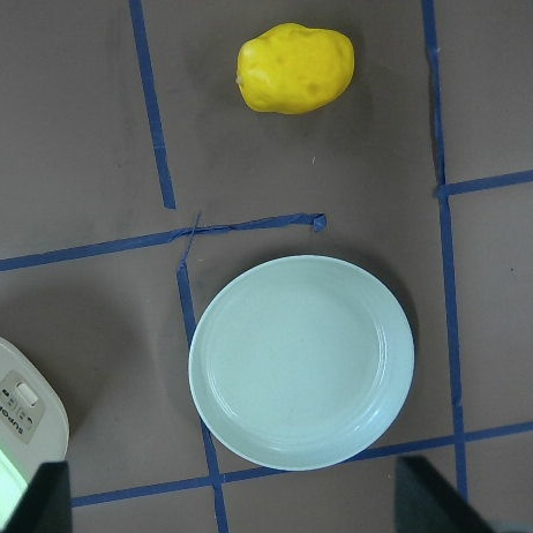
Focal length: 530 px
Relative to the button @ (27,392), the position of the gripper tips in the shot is lower.
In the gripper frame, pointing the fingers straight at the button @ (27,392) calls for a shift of 13.9 centimetres left and 5.5 centimetres down.
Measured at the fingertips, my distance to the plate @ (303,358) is 33.0 centimetres.
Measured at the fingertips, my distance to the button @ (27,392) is 29.1 centimetres.
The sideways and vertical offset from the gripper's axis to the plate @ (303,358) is 8.9 centimetres right and 4.4 centimetres down.
